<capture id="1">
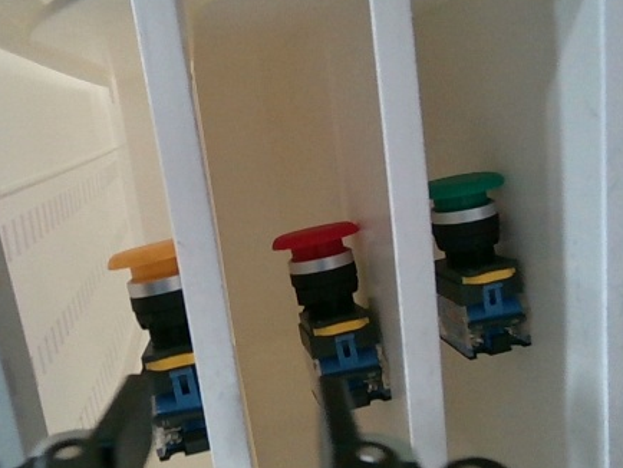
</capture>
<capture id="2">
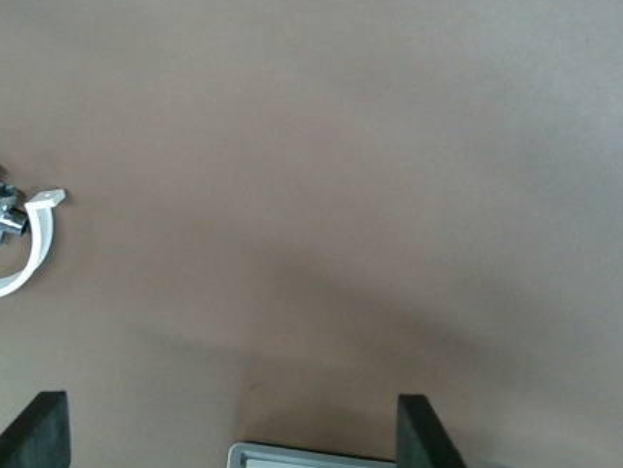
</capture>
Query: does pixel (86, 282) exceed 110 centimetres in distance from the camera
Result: no
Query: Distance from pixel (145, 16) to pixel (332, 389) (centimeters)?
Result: approx. 39.4 centimetres
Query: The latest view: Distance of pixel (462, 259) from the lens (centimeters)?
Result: approx. 50.9 centimetres
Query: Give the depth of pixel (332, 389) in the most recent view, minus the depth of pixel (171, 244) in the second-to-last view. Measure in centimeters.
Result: 38.0 centimetres
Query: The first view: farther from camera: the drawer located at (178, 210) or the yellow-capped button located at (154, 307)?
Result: the yellow-capped button
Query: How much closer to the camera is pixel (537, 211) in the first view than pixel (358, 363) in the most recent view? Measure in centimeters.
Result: 33.3 centimetres
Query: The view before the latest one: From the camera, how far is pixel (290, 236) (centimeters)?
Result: approx. 24.2 centimetres
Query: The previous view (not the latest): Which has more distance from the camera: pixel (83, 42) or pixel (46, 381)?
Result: pixel (83, 42)
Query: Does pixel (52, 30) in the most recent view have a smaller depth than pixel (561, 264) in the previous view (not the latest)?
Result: no
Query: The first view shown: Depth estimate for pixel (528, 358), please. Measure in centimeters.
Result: approx. 25.4 centimetres
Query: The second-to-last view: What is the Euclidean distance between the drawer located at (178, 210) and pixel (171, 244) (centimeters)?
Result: approx. 4.5 centimetres
